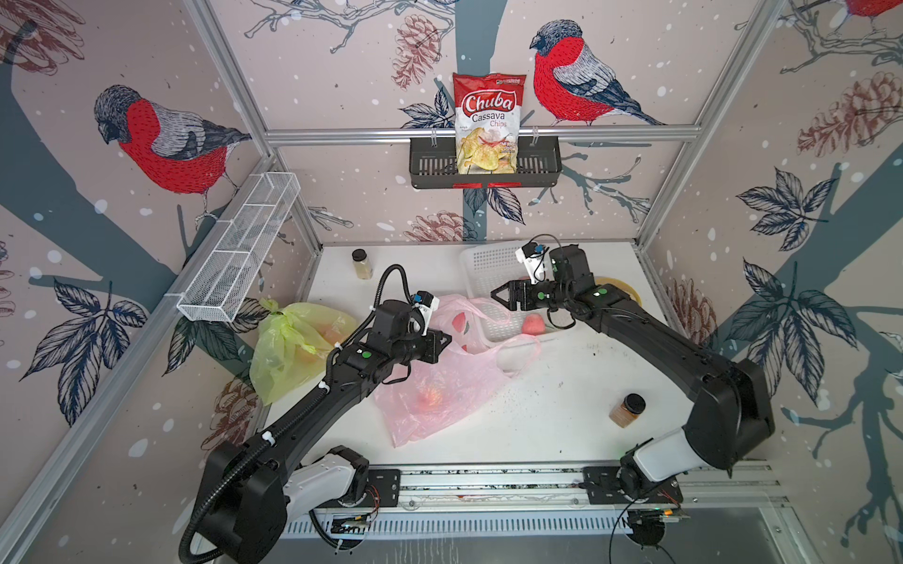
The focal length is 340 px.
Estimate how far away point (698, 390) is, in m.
0.435
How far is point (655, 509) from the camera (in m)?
0.737
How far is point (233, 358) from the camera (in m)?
0.840
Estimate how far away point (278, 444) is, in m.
0.434
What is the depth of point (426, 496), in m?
0.738
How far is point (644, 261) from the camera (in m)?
1.226
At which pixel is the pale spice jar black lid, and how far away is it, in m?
(359, 255), 1.068 m
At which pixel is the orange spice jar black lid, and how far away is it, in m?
(635, 404), 0.757 m
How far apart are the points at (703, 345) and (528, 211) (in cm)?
66.3
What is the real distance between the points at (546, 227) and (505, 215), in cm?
16.4
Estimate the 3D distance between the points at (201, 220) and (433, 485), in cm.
78.1
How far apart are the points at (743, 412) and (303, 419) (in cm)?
60.0
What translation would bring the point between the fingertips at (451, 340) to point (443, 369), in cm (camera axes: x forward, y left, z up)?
2.0, 1.9, -7.6
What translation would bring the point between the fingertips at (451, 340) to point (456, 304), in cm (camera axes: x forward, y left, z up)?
6.5, -1.1, 7.8
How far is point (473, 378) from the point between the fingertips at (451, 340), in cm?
11.2
